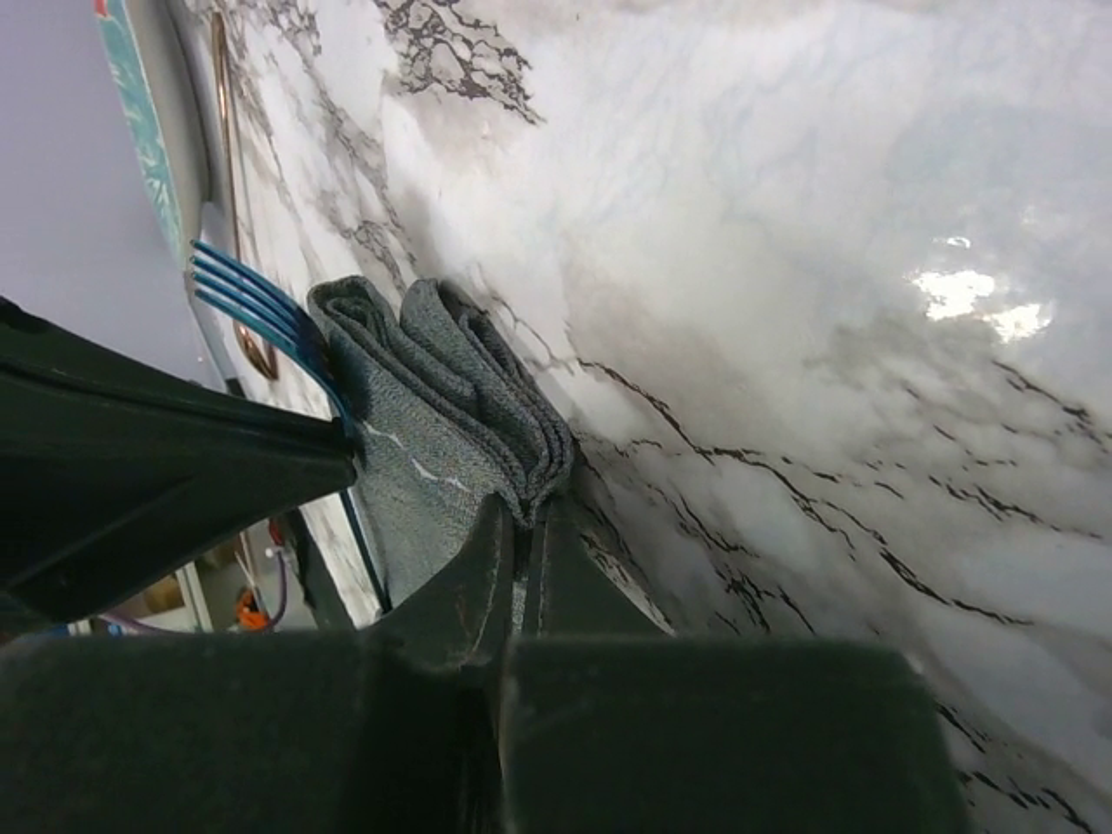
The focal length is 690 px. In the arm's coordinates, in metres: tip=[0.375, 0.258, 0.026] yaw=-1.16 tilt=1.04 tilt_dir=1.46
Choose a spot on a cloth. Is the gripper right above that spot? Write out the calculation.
Cloth: at (457, 426)
Where the gripper would land: (572, 496)
Error right in the image ≈ -0.017 m
Error up in the image ≈ 0.016 m
Image right, in the arm's axes = (cos(yaw), sin(yaw)) = (cos(-1.16), sin(-1.16)) = (0.399, -0.917)
Image up, in the arm's axes = (-sin(yaw), cos(yaw)) = (0.917, 0.399)
Move = error right · image right + error up · image up = -0.017 · (0.399, -0.917) + 0.016 · (0.917, 0.399) = (0.008, 0.022) m
Target = tip + move = (0.375, 0.258) + (0.008, 0.022) = (0.383, 0.280) m
Distance to move = √(0.008² + 0.022²) = 0.023 m
Lined up (within 0.02 m)? 0.023 ≥ 0.02, so no
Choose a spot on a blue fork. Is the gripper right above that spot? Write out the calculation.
Blue fork: at (230, 285)
Where the gripper would land: (572, 496)
Error right in the image ≈ -0.051 m
Error up in the image ≈ 0.046 m
Image right, in the arm's axes = (cos(yaw), sin(yaw)) = (cos(-1.16), sin(-1.16)) = (0.399, -0.917)
Image up, in the arm's axes = (-sin(yaw), cos(yaw)) = (0.917, 0.399)
Move = error right · image right + error up · image up = -0.051 · (0.399, -0.917) + 0.046 · (0.917, 0.399) = (0.022, 0.065) m
Target = tip + move = (0.375, 0.258) + (0.022, 0.065) = (0.397, 0.323) m
Distance to move = √(0.022² + 0.065²) = 0.069 m
Lined up (within 0.02 m)? 0.069 ≥ 0.02, so no
